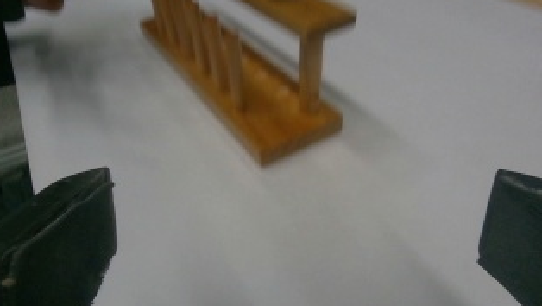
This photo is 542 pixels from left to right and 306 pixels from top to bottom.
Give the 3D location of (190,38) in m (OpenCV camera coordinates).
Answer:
(-0.065, -0.093, 0.305)

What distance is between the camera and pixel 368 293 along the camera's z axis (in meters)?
0.179

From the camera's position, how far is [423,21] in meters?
0.397

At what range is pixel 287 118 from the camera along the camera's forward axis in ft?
0.844

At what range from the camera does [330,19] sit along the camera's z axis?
0.206 meters

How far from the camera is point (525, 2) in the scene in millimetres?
465

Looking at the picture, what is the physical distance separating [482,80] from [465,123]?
66 millimetres

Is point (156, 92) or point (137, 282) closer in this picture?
point (137, 282)

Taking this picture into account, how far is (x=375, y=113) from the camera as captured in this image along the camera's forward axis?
28.3 centimetres

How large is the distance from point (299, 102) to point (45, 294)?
0.213 m

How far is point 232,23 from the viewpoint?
16.13 inches

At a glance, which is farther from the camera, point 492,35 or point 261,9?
point 492,35

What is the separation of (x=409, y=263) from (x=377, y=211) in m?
0.035

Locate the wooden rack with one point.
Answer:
(245,49)

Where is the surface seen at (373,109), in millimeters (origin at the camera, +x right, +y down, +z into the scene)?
(77, -33, 287)

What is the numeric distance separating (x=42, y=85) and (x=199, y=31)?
0.164m

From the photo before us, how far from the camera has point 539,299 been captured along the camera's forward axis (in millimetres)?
74

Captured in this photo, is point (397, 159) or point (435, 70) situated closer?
point (397, 159)
